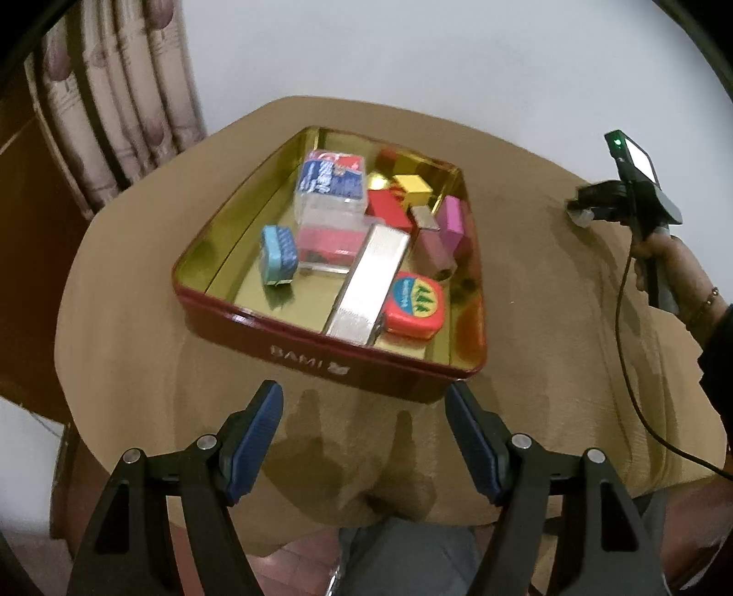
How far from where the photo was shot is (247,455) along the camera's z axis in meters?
0.072

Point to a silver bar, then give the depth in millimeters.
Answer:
(371, 281), 177 millimeters

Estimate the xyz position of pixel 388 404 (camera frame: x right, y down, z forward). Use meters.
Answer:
(0.015, 0.061, 0.171)

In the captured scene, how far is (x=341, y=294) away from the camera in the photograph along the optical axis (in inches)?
6.75

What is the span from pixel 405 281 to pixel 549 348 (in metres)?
0.155

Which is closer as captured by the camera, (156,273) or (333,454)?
(333,454)

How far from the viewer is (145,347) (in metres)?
0.163

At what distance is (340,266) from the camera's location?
0.211 meters

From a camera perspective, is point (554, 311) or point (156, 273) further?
point (554, 311)

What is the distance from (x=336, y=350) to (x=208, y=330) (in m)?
0.084

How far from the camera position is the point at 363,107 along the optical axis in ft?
1.542

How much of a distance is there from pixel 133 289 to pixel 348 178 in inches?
8.46

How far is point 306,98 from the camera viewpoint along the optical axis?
494 mm

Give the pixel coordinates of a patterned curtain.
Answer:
(119,105)

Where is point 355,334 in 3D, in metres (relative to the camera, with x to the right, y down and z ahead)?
(-0.005, 0.016, 0.161)

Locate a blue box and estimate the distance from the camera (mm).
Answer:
(277, 254), 171 mm

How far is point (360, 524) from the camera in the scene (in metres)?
0.139

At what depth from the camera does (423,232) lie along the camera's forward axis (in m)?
0.234

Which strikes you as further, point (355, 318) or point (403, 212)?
point (403, 212)

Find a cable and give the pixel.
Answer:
(635, 405)

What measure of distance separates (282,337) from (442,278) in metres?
0.140
